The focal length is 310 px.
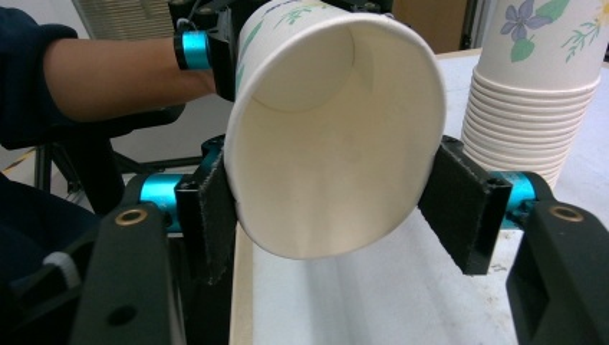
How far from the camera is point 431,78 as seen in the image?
8.4 centimetres

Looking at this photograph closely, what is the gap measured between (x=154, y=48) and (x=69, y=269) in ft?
0.922

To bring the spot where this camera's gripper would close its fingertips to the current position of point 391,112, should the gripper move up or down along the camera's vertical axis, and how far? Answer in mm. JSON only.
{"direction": "up", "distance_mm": 27}

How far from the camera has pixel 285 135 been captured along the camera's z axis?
0.137 meters

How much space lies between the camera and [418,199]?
0.333 ft

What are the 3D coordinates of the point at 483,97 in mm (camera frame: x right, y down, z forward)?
(124, -52, 214)

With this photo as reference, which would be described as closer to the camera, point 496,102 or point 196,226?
point 196,226

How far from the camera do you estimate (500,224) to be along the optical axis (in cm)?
7.7

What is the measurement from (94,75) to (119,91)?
2.6 cm

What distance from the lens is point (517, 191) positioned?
3.03 inches

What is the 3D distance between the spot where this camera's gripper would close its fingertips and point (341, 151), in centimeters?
2.4

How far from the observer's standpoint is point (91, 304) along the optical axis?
48 mm

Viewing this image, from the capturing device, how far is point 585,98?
0.191 meters

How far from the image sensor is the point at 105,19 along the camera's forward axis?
5.895 feet

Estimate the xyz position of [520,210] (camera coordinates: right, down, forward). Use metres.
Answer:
(0.054, 0.010, 0.077)

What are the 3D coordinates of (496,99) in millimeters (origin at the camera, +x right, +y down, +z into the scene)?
(129, -48, 207)

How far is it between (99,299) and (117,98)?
31.8 centimetres

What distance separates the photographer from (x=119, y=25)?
1.833m

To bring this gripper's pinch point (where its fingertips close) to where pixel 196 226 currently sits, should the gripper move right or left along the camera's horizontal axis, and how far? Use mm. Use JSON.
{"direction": "left", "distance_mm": 35}

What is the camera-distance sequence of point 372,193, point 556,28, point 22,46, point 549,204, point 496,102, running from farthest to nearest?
point 22,46
point 496,102
point 556,28
point 372,193
point 549,204

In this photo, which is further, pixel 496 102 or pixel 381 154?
pixel 496 102

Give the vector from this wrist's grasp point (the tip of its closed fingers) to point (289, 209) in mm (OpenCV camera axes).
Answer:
(-14, 6, -5)

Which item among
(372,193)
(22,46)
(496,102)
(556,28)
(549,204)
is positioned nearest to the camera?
(549,204)

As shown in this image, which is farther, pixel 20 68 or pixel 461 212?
pixel 20 68

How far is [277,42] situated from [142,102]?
297mm

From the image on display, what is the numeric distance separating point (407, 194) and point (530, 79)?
0.149 meters

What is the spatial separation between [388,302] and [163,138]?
1.882 meters
